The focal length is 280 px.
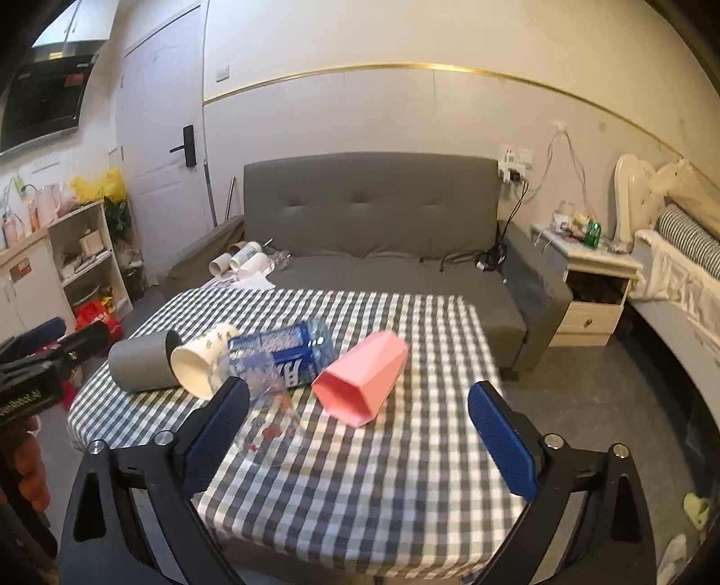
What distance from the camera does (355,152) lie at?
3.481 ft

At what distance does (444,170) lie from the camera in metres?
1.00

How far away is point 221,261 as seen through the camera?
3.519ft

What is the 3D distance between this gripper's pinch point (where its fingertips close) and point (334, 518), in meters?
0.14

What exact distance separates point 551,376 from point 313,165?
1321mm

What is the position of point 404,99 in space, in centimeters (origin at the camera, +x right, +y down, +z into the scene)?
(19.4, -87.4, 95.6)

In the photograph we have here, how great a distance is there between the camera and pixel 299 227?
118.5 cm

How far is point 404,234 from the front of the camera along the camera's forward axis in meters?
1.11

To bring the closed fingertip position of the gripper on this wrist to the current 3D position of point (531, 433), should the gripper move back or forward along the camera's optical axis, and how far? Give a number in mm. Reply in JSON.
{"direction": "back", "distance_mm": 62}

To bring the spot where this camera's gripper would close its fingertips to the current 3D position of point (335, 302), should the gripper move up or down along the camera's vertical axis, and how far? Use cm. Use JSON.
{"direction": "up", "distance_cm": 3.6}

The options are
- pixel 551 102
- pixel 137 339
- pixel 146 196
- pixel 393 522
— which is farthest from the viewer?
pixel 146 196

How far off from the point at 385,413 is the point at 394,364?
50 mm

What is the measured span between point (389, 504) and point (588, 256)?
3.526 feet

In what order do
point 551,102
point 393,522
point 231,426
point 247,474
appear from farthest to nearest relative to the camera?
point 551,102, point 247,474, point 393,522, point 231,426

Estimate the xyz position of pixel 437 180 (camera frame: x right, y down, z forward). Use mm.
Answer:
(312, -491, 1017)

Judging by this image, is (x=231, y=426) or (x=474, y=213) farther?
(x=474, y=213)

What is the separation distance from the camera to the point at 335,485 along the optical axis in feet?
0.64

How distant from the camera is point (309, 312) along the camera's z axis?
42.9 centimetres

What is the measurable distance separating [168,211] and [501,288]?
6.236 ft

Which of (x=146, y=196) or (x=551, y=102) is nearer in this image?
(x=551, y=102)

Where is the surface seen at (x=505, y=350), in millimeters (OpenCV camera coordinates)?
(446, 148, 762)

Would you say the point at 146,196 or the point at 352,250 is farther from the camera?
the point at 146,196

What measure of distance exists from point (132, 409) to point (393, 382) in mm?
327

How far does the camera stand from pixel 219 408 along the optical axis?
0.268 feet

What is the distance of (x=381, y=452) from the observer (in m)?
0.22

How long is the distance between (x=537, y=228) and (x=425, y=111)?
725mm

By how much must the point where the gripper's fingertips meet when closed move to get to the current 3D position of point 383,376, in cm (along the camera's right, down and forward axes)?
(2.0, 3.2, 11.9)
